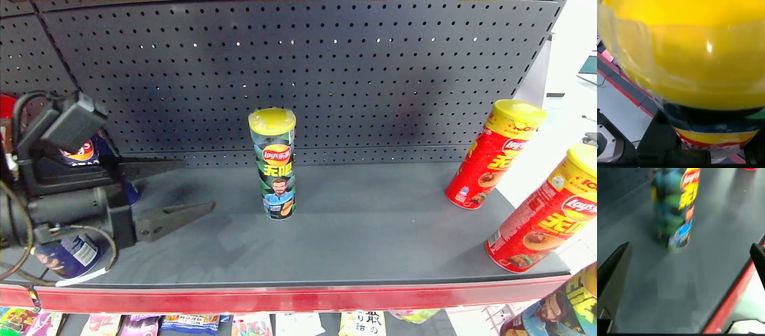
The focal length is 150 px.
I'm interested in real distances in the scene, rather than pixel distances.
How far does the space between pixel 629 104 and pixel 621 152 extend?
3.122 ft

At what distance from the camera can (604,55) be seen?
38.42 inches

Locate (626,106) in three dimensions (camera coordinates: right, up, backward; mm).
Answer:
(-439, -186, -1302)

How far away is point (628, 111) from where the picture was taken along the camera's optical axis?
1.280 m

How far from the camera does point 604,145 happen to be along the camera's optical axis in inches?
16.29

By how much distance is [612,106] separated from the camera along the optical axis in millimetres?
1323

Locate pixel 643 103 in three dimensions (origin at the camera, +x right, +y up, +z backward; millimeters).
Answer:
(-295, -152, -1228)

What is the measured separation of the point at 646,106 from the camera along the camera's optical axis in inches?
47.79

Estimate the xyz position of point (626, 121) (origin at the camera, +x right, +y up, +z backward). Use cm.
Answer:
(-42.1, -29.6, -124.9)

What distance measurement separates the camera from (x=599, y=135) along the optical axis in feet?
1.400

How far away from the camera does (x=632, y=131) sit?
1214 mm

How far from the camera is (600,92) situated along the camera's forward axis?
1406mm

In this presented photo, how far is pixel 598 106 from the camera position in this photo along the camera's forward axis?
135.2 cm
